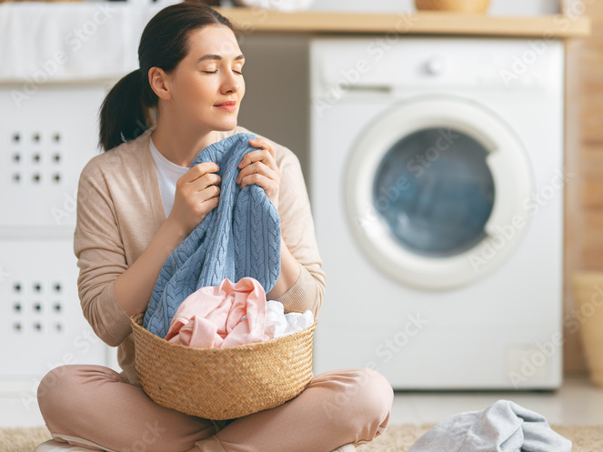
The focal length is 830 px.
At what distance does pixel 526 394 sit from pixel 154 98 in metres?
1.37

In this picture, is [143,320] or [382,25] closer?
[143,320]

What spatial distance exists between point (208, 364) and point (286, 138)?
1670 mm

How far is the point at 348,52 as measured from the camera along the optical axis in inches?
87.9

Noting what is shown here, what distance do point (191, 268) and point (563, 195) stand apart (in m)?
1.67

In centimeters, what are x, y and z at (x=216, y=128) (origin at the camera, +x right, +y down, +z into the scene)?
(-14, -16, 135)

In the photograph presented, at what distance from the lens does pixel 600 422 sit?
194 cm

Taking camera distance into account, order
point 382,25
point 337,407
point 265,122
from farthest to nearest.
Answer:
1. point 265,122
2. point 382,25
3. point 337,407

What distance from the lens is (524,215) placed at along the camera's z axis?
7.25 feet

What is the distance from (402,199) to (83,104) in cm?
89

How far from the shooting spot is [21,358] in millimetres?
2189

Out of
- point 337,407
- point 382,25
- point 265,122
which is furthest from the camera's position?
point 265,122

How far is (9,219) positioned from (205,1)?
2.72ft

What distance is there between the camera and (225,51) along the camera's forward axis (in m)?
1.34

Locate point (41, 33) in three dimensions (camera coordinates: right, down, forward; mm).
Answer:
(-666, -494, 2122)

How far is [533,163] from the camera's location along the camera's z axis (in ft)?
7.31

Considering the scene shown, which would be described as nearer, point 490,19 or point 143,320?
point 143,320

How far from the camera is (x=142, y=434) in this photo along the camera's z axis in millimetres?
1293

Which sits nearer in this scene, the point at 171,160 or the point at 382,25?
the point at 171,160

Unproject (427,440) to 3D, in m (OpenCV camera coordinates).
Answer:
(0.24, 0.40, 1.57)

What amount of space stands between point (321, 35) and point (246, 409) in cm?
131

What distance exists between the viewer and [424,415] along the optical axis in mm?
2012

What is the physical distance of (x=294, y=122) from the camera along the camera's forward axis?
8.96 ft
